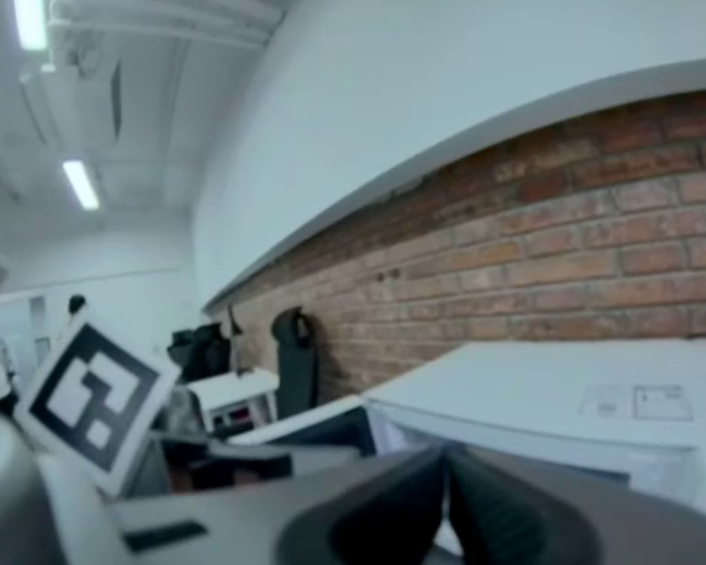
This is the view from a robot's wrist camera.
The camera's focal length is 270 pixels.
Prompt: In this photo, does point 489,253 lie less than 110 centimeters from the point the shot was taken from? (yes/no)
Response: Yes.

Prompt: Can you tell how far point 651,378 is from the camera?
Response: 14.0 centimeters.

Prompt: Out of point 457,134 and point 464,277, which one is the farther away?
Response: Point 464,277.

